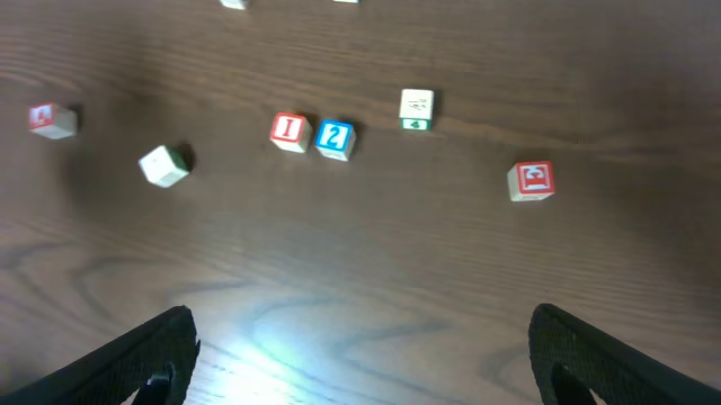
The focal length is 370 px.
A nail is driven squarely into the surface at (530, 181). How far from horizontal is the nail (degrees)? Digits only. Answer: 90
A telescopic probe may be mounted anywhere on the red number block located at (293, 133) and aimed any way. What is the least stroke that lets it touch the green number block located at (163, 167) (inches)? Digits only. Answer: 4.1
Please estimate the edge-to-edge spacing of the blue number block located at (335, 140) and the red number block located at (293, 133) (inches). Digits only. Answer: 0.6
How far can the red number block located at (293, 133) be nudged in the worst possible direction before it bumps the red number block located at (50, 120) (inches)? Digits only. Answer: 10.3
